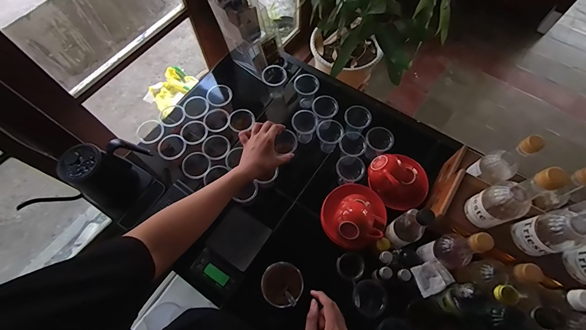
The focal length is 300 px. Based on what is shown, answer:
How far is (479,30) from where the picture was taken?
6.773 ft

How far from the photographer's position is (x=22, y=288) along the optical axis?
0.950 ft

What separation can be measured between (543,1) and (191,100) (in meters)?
2.390

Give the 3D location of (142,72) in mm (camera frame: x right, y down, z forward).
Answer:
(-1069, -659, 2111)

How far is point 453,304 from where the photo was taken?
57.4 centimetres

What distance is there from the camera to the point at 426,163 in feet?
2.935

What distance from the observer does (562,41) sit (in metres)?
2.051

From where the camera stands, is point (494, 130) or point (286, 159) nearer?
point (286, 159)

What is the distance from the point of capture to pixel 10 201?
1.726 m

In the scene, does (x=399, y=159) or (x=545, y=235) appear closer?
(x=545, y=235)

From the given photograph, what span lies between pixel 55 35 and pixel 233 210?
1.985 meters

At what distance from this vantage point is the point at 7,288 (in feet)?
0.943

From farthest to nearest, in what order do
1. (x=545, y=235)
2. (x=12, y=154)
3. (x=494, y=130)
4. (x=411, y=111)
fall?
(x=411, y=111)
(x=494, y=130)
(x=12, y=154)
(x=545, y=235)

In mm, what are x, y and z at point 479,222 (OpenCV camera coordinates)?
(355, 110, 567)

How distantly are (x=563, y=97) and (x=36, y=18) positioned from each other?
11.060 feet

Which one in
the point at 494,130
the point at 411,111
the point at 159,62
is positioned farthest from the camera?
the point at 159,62

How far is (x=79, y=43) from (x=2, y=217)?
119.2 centimetres

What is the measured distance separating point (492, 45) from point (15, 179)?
3.183m

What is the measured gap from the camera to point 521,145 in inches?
21.85

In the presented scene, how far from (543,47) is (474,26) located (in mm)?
524

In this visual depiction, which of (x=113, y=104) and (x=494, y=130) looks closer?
(x=494, y=130)

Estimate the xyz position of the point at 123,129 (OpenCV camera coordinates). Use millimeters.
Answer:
(-1163, -246, 2039)

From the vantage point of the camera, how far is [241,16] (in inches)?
34.71
